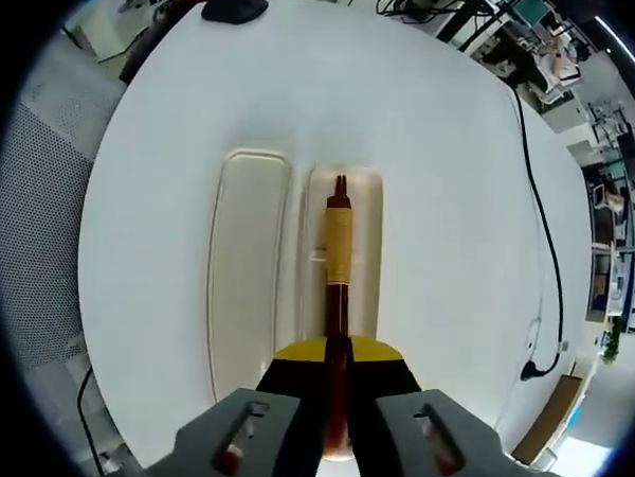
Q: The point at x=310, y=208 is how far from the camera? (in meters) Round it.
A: Its depth is about 0.16 meters.
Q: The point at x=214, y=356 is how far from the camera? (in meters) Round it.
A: Its depth is about 0.14 meters.
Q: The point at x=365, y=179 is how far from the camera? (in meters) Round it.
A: Its depth is about 0.16 meters.
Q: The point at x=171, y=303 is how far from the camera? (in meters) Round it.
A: Its depth is about 0.14 meters.
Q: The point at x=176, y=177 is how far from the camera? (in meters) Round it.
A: Its depth is about 0.15 meters.
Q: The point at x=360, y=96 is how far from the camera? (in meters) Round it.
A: Its depth is about 0.18 meters.
